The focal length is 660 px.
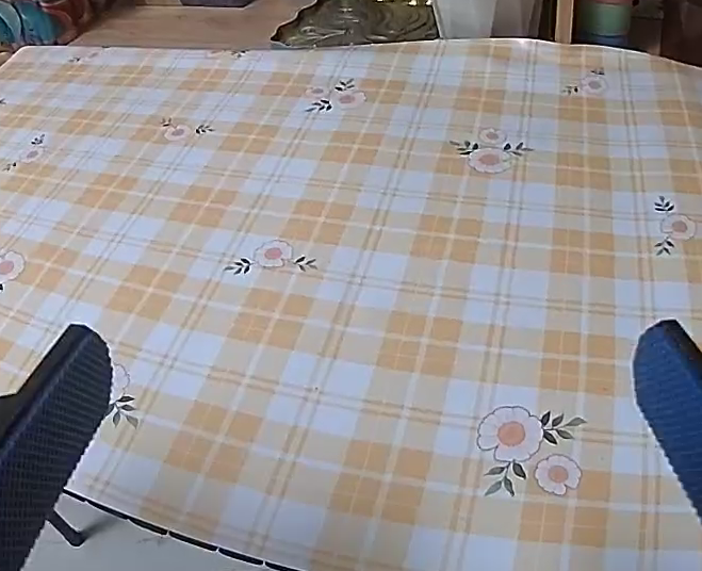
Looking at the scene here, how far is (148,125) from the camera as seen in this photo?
0.651 metres

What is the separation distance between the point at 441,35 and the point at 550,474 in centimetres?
57.8

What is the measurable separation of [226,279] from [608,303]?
10.99 inches

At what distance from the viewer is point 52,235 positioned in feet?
1.771

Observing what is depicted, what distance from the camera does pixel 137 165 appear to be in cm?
60.2

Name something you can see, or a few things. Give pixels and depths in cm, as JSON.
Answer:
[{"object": "checked floral tablecloth", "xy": [375, 213], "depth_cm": 52.6}]

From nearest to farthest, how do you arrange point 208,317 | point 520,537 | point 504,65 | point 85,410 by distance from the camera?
point 85,410 → point 520,537 → point 208,317 → point 504,65

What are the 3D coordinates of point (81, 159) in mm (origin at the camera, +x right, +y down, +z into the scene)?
(-276, -119, 622)

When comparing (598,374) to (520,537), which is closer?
(520,537)

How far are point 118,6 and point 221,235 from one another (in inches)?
27.21

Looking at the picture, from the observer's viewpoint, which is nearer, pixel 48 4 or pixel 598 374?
pixel 598 374

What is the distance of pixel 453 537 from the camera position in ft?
1.116

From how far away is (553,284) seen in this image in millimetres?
456

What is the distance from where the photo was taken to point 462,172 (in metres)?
0.553

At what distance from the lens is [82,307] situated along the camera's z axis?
479mm

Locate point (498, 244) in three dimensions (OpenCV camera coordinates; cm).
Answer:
(11.1, -3.0, 49.1)

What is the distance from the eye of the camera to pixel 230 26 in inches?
34.75

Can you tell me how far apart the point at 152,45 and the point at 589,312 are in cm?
72.4
